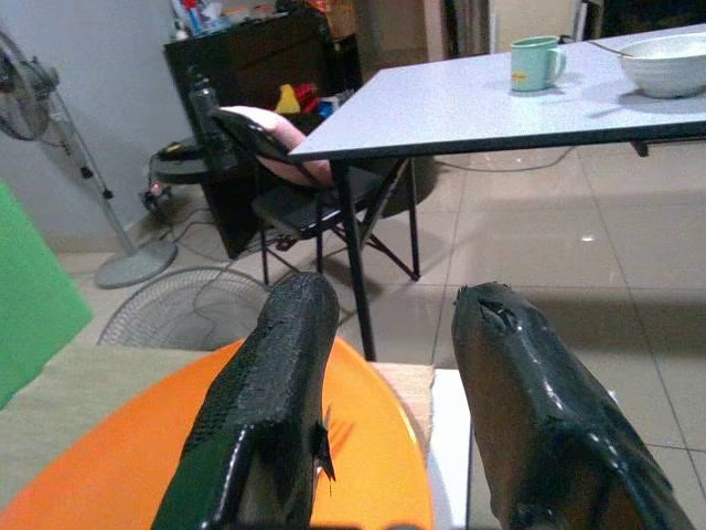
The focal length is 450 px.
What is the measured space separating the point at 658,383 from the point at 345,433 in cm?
104.1

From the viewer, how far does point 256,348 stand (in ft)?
0.236

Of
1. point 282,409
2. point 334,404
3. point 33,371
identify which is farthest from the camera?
point 33,371

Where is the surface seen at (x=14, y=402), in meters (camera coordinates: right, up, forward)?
(-0.280, -0.112, 0.366)

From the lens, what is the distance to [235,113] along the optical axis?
1.124 metres

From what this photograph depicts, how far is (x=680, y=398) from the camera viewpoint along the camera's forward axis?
975 mm

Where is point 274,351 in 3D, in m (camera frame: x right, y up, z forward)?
(-0.013, -0.013, 0.070)

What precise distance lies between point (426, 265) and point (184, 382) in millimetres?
1280

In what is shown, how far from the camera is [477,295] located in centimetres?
8.6

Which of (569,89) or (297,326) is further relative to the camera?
(569,89)

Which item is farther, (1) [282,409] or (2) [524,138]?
(2) [524,138]

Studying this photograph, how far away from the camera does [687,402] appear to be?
0.966m

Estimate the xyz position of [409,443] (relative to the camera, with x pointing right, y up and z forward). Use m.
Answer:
(0.025, -0.087, 0.220)

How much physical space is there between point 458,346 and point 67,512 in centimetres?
25.6

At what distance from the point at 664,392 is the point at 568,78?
70.7 centimetres

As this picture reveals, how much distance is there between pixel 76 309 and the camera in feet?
1.380

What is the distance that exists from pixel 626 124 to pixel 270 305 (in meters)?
0.660

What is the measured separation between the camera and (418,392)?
0.264 m

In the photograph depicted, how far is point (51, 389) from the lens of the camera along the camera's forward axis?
37.0 cm

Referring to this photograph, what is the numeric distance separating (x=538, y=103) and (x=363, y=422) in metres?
0.678

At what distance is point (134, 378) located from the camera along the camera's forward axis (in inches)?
14.18

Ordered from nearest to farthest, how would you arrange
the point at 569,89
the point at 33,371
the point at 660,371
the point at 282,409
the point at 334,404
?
1. the point at 282,409
2. the point at 334,404
3. the point at 33,371
4. the point at 569,89
5. the point at 660,371

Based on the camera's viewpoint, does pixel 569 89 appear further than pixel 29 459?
Yes
